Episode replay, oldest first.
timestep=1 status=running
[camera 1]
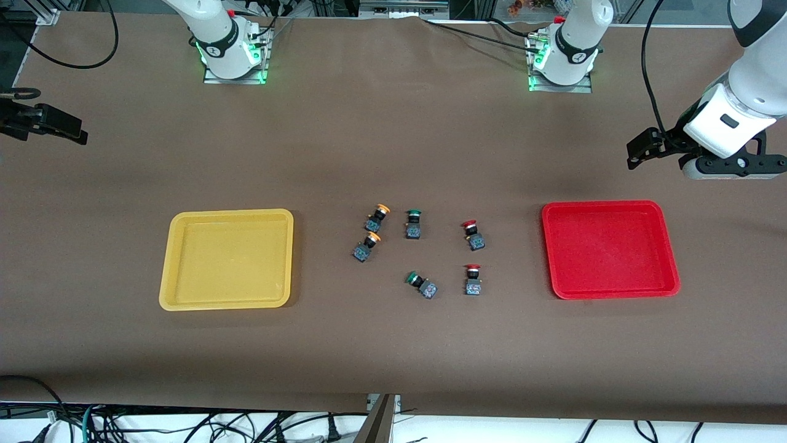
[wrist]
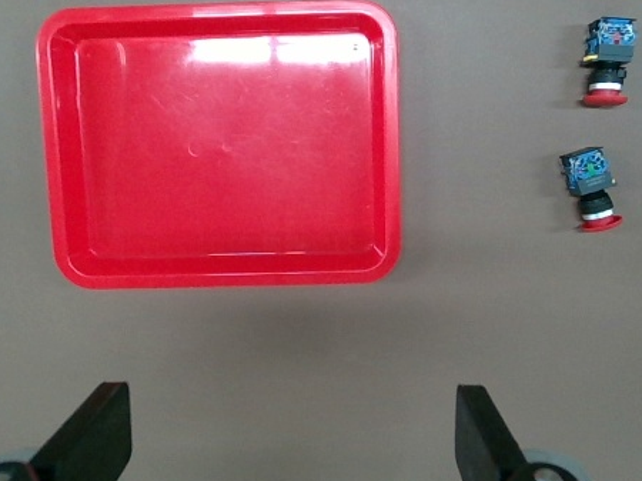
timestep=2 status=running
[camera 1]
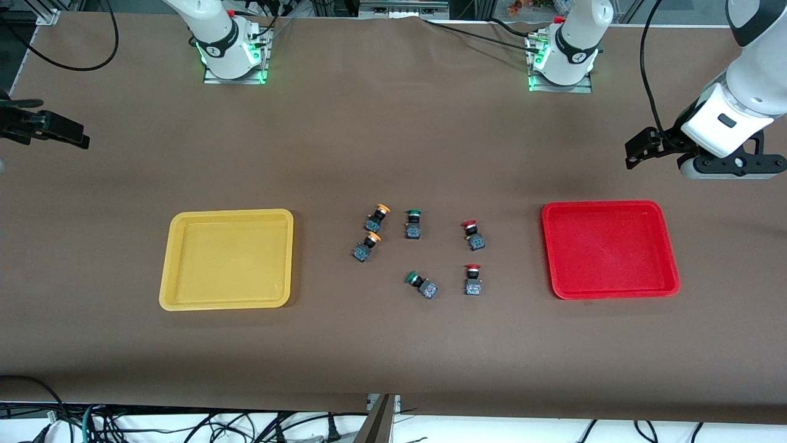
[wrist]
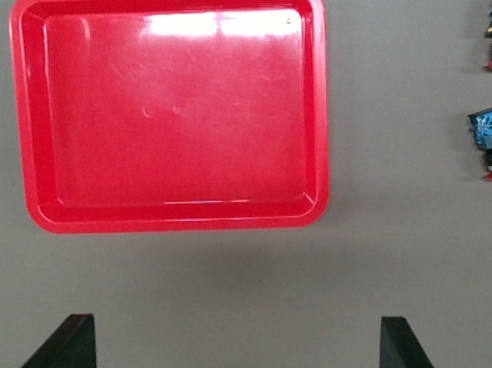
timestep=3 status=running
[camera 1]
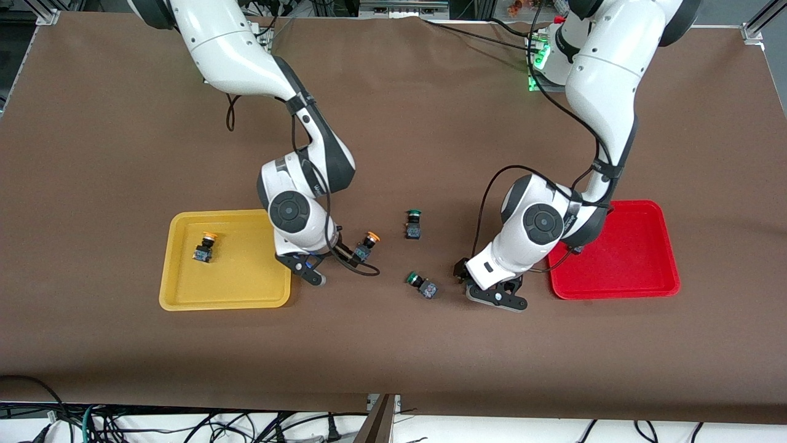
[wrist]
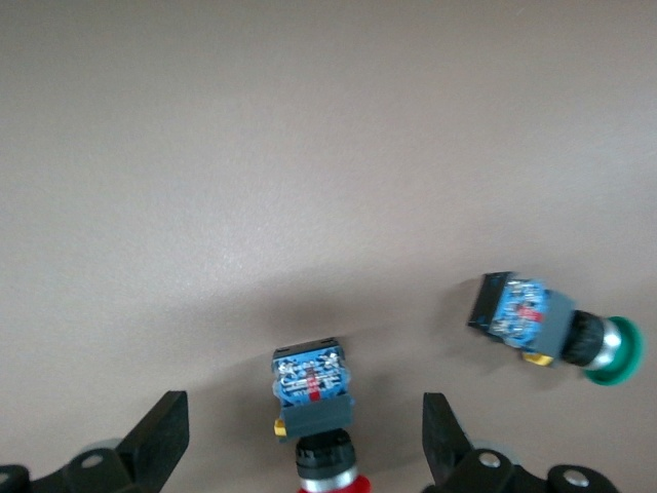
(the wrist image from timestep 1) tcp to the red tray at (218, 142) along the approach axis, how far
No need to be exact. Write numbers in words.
Three hundred eighty-five millimetres
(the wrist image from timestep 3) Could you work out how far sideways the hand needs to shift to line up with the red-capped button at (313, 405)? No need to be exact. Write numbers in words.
Two millimetres right
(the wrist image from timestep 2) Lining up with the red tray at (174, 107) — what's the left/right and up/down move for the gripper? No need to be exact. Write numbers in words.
Ninety-seven millimetres left; sixty-nine millimetres up
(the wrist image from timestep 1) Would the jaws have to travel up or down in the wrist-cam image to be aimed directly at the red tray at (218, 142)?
Up
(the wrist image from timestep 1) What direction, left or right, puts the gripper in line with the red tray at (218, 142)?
Left
